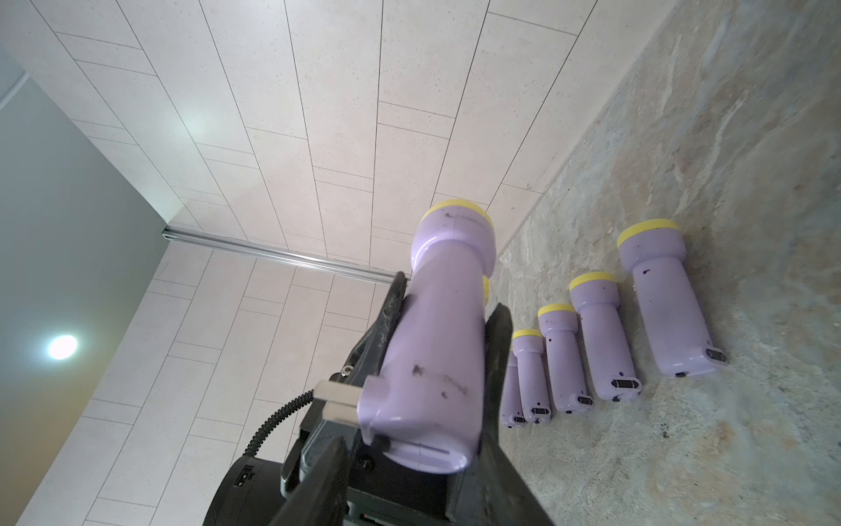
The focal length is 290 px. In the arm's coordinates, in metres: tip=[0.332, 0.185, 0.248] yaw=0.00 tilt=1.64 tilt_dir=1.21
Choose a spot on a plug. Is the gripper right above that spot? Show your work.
Plug: pixel (339, 400)
Spot straight below the gripper: (435, 452)
Error right in the image ≈ -0.004 m
Error up in the image ≈ 0.024 m
Image right, in the arm's axes = (cos(yaw), sin(yaw)) = (cos(0.00), sin(0.00)) = (1.000, 0.000)
Image up, in the arm's axes = (-sin(yaw), cos(yaw)) = (0.000, 1.000)
Move = error right × image right + error up × image up = -0.004 × (1.000, 0.000) + 0.024 × (0.000, 1.000) = (-0.004, 0.024) m
Goal = tip + move = (0.332, 0.185) + (-0.004, 0.024) = (0.328, 0.209) m
Length of the move = √((-0.004)² + 0.024²) = 0.024 m
Lined up (within 0.02 m)? 0.024 ≥ 0.02, so no
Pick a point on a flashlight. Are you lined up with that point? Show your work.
Flashlight: pixel (436, 341)
Spot straight below the gripper: (435, 452)
Error right in the image ≈ 0.027 m
Error up in the image ≈ 0.022 m
Image right, in the arm's axes = (cos(yaw), sin(yaw)) = (cos(0.00), sin(0.00)) = (1.000, 0.000)
Image up, in the arm's axes = (-sin(yaw), cos(yaw)) = (0.000, 1.000)
Move = error right × image right + error up × image up = 0.027 × (1.000, 0.000) + 0.022 × (0.000, 1.000) = (0.027, 0.022) m
Goal = tip + move = (0.332, 0.185) + (0.027, 0.022) = (0.359, 0.207) m
Length of the move = √(0.027² + 0.022²) = 0.035 m
Lined up (within 0.02 m)? 0.035 ≥ 0.02, so no
